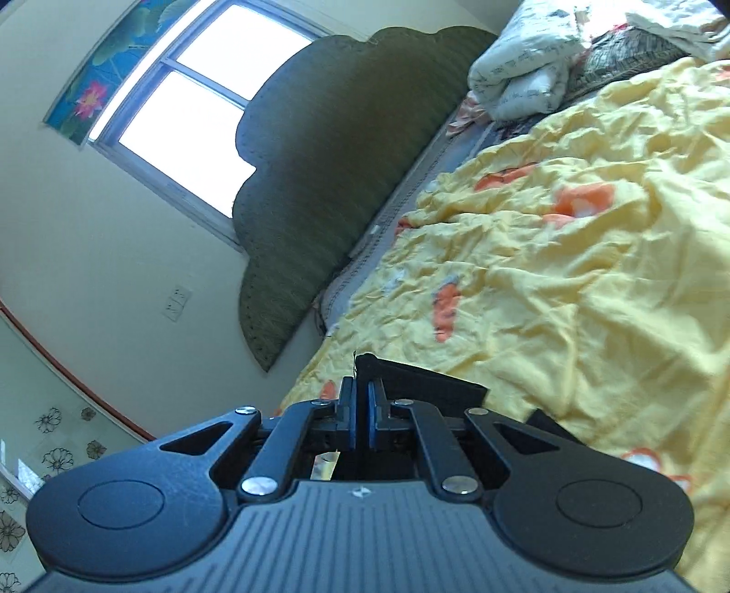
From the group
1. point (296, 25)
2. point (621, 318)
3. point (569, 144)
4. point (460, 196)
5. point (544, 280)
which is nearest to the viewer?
point (621, 318)

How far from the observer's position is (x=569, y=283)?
23.0 centimetres

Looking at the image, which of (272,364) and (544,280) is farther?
(272,364)

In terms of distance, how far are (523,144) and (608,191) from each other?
30.0 centimetres

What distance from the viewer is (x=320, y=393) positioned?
2.079ft

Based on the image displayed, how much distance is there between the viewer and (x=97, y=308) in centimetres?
137.7

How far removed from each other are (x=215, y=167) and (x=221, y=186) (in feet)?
0.343

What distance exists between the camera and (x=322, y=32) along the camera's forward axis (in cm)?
124.4

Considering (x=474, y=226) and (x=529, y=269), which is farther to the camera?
(x=474, y=226)

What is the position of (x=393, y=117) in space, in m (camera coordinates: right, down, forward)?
(0.132, -0.861, 1.352)

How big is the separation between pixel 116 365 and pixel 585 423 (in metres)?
1.931

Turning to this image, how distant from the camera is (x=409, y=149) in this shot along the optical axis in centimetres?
139.6

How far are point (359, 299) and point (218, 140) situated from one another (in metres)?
1.166

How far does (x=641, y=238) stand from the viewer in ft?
0.583

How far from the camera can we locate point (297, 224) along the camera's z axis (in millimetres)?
1395

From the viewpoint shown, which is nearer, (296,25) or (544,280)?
(544,280)

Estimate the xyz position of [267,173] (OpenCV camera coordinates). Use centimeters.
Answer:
(-41.1, -58.2, 133.5)

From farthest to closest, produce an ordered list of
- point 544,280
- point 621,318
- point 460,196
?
point 460,196 > point 544,280 > point 621,318

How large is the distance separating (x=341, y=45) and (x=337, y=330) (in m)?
1.362

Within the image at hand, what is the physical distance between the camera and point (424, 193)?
2.629ft

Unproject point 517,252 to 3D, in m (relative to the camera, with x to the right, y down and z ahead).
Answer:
(0.154, -0.059, 0.319)

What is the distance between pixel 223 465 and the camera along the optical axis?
65mm

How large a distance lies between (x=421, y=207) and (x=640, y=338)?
0.683m
